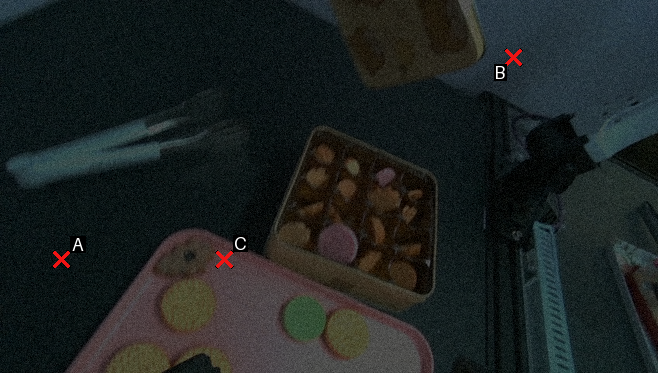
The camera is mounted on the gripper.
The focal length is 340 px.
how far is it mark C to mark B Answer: 70.8 cm
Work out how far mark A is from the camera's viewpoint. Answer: 30.4 cm
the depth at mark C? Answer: 35.1 cm
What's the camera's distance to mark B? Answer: 71.2 cm
